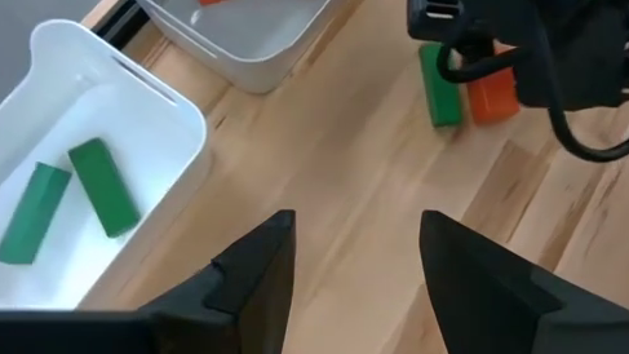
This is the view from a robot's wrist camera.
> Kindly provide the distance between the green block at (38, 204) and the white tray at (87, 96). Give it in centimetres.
9.2 centimetres or so.
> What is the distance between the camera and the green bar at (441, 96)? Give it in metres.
It's 0.356 metres away.
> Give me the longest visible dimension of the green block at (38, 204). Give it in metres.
0.073 metres or so.
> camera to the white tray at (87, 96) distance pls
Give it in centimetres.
About 33.7 centimetres from the camera.
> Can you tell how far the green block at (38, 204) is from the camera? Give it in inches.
11.9 inches, roughly.
